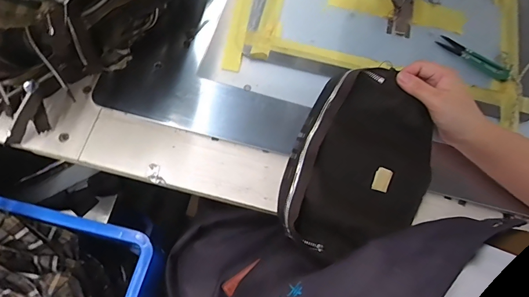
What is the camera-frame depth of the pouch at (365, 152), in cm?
41.3
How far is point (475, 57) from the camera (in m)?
0.49
